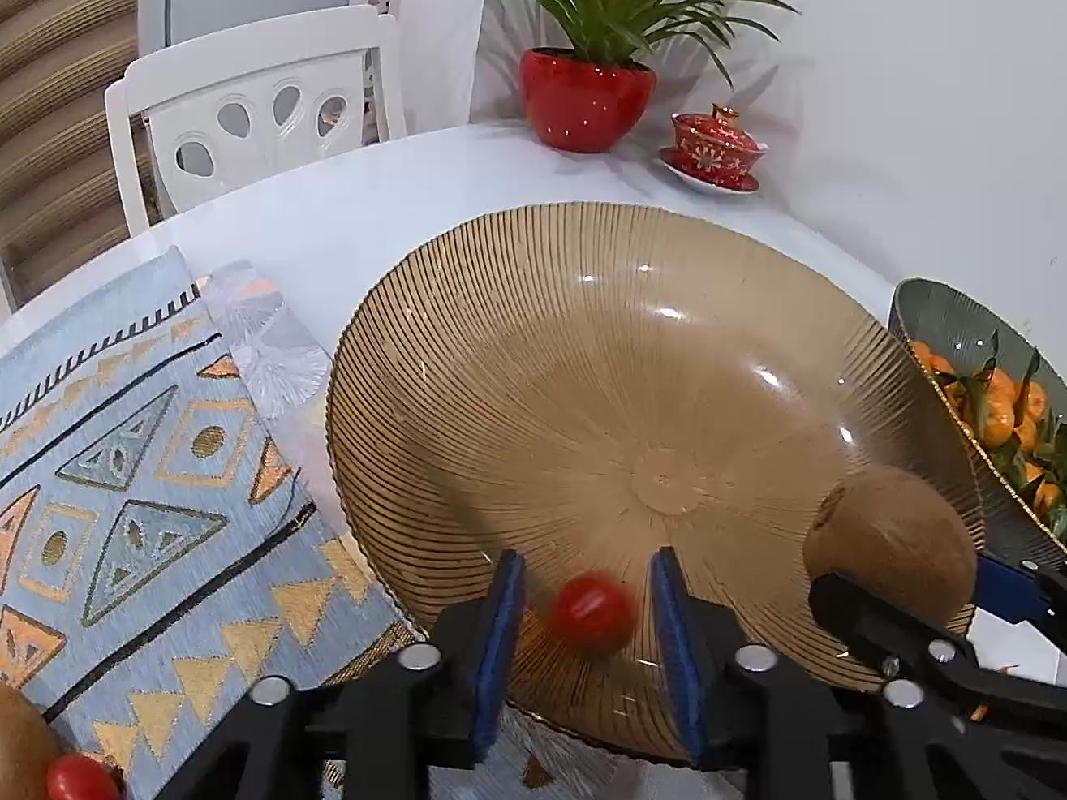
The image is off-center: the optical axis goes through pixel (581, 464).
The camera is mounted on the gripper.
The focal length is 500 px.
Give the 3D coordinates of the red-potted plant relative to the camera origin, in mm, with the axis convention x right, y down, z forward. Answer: (11, -357, 434)
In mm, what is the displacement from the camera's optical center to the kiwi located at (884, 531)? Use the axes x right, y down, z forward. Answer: (81, 24, 117)
